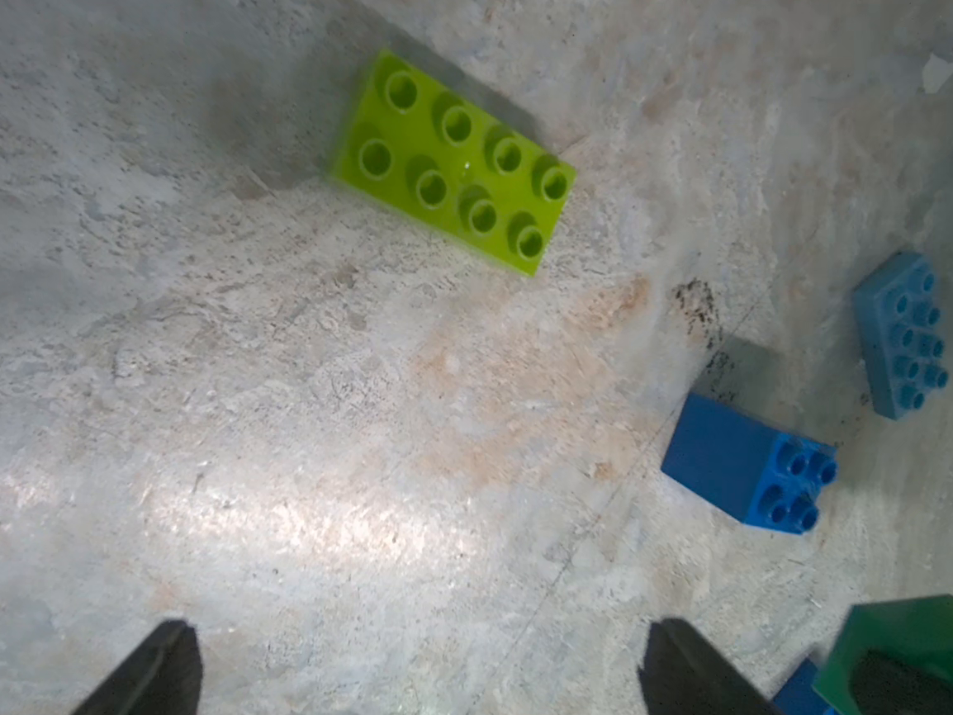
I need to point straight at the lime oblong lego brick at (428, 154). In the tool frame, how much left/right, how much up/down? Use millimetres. right: 1 mm / up: 60 mm
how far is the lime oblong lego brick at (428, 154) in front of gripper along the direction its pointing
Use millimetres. 85 mm
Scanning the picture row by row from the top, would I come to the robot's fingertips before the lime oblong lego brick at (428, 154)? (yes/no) no
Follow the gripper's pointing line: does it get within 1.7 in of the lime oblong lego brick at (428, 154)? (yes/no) no
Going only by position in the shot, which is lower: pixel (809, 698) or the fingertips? pixel (809, 698)
